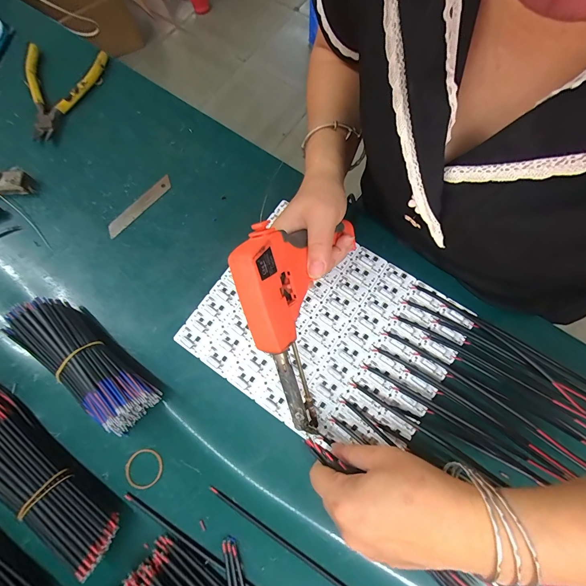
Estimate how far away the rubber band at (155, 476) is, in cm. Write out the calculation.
Edge pixels: (144, 448), (144, 490)
Physical size across the view ~ 3.9 cm
Apparent size = 490 - 448 = 42 px
Focal length ~ 320 px
Depth = focal length * physical size / apparent size = 320 * 3.9 / 42 = 29.7 cm
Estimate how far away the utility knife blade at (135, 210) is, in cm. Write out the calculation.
Edge pixels: (108, 234), (169, 179)
Physical size across the view ~ 9.7 cm
Apparent size = sqrt((169 - 108)**2 + (234 - 179)**2) = 82 px
Depth = focal length * physical size / apparent size = 320 * 9.7 / 82 = 37.9 cm
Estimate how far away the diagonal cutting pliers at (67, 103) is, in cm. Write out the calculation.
Edge pixels: (35, 44), (35, 139)
Physical size across the view ~ 12.4 cm
Apparent size = 139 - 44 = 95 px
Depth = focal length * physical size / apparent size = 320 * 12.4 / 95 = 41.8 cm
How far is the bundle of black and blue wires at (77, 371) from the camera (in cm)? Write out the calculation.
Edge pixels: (23, 303), (141, 418)
Physical size across the view ~ 15.4 cm
Apparent size = sqrt((141 - 23)**2 + (418 - 303)**2) = 165 px
Depth = focal length * physical size / apparent size = 320 * 15.4 / 165 = 29.9 cm
